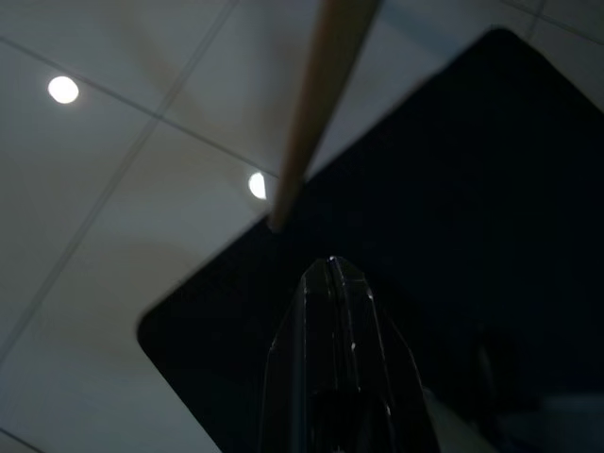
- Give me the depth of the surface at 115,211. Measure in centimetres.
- The camera is 67 centimetres from the surface at 115,211.
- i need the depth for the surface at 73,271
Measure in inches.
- About 26 inches from the camera.
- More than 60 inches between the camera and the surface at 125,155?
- No.
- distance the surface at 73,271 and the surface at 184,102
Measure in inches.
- About 15 inches, straight-line.
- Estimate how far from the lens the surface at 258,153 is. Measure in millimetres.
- Depth: 708 millimetres.
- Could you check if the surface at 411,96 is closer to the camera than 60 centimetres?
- No.
